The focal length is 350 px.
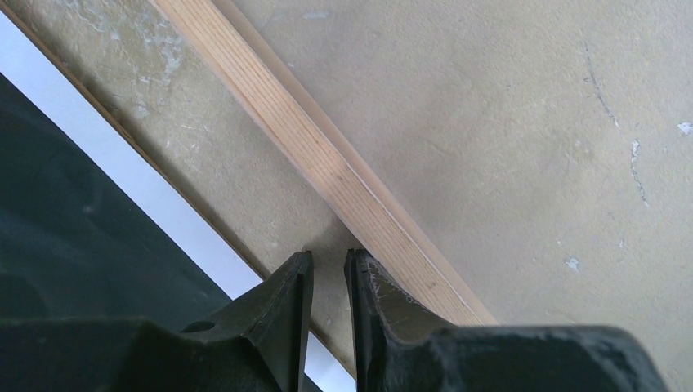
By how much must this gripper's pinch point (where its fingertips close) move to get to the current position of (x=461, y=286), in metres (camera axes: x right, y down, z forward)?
(0.056, 0.014, 0.007)

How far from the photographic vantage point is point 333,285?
15.3 centimetres

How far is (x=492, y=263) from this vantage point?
15.3 centimetres

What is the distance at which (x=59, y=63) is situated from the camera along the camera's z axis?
0.127 m

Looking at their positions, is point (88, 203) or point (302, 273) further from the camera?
point (88, 203)

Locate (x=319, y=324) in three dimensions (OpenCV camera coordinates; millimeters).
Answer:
(-15, 56, 158)

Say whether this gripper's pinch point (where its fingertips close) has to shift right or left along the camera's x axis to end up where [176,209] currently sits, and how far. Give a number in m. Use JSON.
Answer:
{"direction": "left", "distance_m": 0.062}

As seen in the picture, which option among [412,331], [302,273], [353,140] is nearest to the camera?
[412,331]

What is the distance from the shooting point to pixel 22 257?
143mm

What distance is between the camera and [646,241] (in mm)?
154

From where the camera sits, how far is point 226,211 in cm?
14.3

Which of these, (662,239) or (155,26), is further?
(662,239)

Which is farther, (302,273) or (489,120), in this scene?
(489,120)

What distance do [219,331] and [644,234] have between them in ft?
0.582

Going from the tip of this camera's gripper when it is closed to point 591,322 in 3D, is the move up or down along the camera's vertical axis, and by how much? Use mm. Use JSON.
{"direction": "down", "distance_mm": 33}

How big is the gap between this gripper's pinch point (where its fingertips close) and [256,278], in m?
0.034

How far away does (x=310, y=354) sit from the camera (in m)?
0.159

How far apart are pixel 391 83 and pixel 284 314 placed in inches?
3.64

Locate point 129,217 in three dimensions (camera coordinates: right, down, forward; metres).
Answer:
(-0.090, 0.007, 0.140)

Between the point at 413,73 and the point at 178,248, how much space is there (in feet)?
0.385

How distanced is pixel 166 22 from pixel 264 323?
0.115 m

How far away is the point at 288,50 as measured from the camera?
129 mm

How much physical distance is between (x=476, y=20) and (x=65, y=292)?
0.200 m

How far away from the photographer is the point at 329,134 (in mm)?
137

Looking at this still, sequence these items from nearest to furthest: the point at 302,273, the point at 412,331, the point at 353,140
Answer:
the point at 412,331 → the point at 302,273 → the point at 353,140

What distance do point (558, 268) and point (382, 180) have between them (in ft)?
0.293

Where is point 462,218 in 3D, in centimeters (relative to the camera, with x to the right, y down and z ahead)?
(4.7, 0.8, 14.8)
